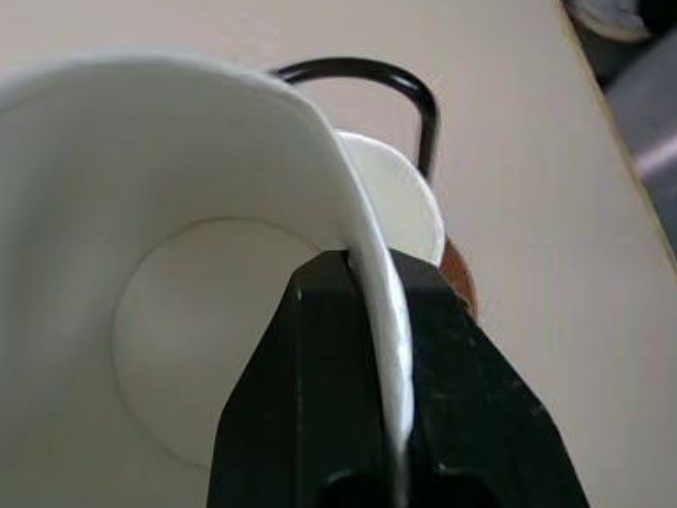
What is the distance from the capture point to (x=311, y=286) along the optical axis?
7.4cm

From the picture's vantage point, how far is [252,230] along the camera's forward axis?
0.127m

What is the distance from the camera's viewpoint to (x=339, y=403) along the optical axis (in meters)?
0.062

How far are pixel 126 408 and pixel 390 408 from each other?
0.253 ft

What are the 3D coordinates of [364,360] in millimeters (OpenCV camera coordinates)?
(2, 10, 66)

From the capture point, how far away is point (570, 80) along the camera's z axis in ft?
1.137

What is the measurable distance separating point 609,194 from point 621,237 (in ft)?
0.069

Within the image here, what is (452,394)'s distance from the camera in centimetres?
6.4

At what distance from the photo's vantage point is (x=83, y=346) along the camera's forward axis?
0.401ft

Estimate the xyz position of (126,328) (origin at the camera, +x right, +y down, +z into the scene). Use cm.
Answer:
(-4.0, 1.4, 12.9)

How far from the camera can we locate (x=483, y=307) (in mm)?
304

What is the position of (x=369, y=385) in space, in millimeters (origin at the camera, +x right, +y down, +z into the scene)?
(3, 12, 64)

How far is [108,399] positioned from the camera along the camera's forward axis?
124 millimetres

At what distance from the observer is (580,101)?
1.124 ft

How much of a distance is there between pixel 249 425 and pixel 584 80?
12.96 inches
